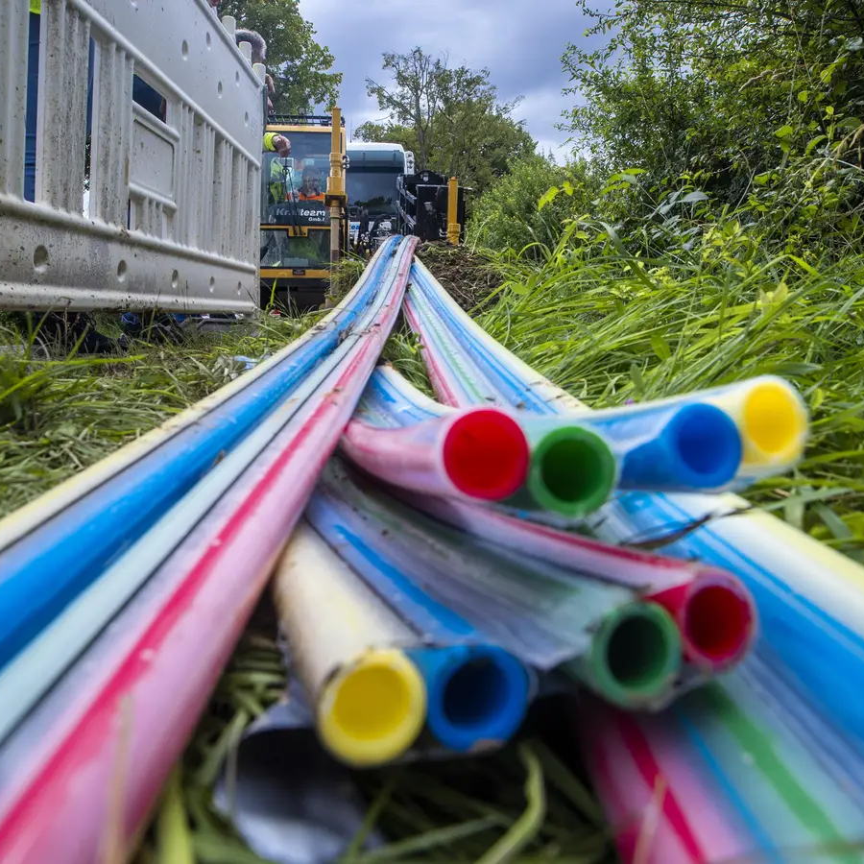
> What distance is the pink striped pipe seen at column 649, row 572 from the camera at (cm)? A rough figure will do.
Around 21 cm
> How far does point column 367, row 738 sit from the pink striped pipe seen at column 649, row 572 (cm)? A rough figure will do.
Around 7 cm
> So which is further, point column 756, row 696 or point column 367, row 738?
Point column 756, row 696
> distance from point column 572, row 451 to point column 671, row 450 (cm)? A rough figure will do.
Around 2 cm
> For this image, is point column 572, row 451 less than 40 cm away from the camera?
Yes
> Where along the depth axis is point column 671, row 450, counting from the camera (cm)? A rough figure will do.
Around 21 cm
